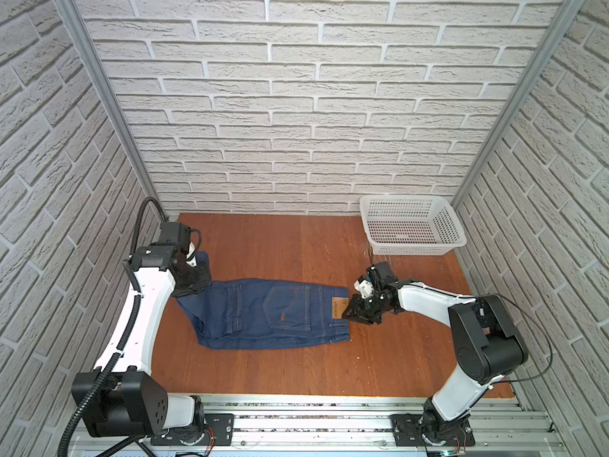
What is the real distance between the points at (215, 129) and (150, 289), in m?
0.674
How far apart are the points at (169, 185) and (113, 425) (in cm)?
92.1
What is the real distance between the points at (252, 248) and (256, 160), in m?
0.329
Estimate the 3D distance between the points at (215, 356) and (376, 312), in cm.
48.8
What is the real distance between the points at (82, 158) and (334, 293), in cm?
81.0
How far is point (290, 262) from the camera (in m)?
1.102
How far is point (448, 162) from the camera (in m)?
1.081
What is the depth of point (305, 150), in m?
1.048
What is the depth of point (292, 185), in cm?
116.3
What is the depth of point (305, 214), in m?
1.272
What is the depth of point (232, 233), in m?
1.203
